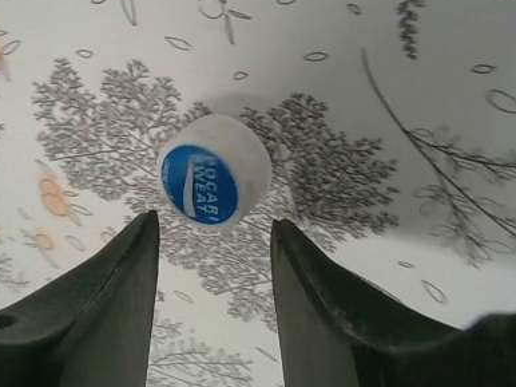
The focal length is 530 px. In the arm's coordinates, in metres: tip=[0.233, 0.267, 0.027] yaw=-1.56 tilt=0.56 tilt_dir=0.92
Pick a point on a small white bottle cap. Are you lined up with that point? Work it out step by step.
Small white bottle cap: pixel (214, 172)
Where the gripper would land: (237, 199)
Error right in the image ≈ 0.001 m
Error up in the image ≈ 0.021 m
Image right, in the arm's axes = (cos(yaw), sin(yaw)) = (cos(-1.56), sin(-1.56)) = (0.011, -1.000)
Image up, in the arm's axes = (-sin(yaw), cos(yaw)) = (1.000, 0.011)
Move = error right × image right + error up × image up = 0.001 × (0.011, -1.000) + 0.021 × (1.000, 0.011) = (0.021, -0.001) m
Goal = tip + move = (0.233, 0.267) + (0.021, -0.001) = (0.254, 0.266) m
Length of the move = √(0.021² + (-0.001)²) = 0.021 m
Lined up (within 0.02 m)? 0.021 ≥ 0.02, so no
